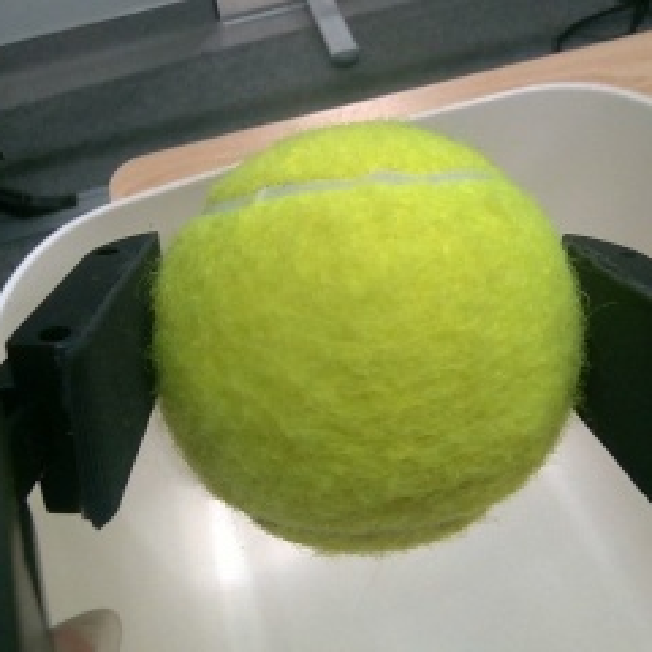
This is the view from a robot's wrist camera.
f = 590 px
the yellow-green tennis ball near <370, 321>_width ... 6.7 cm
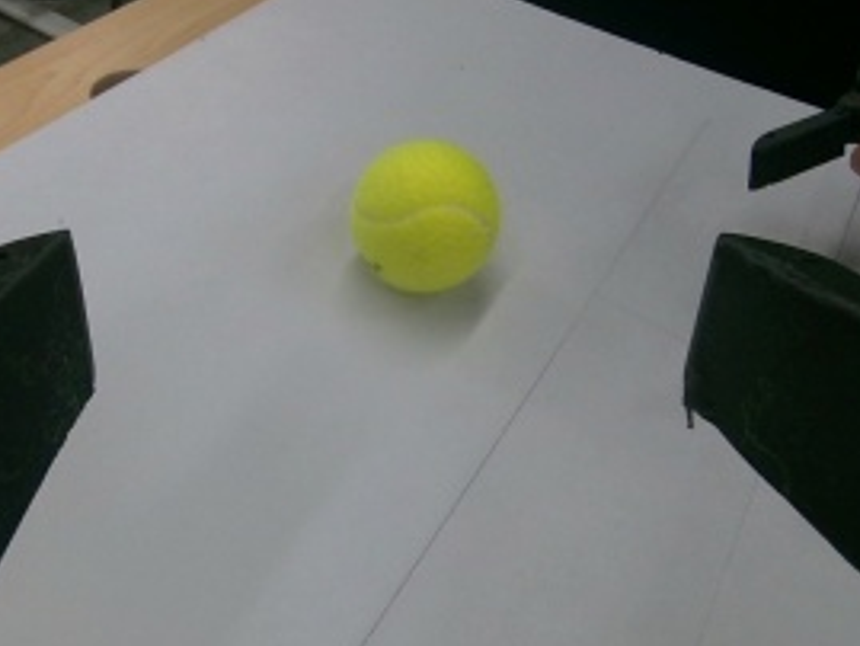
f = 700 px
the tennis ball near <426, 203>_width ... 6.2 cm
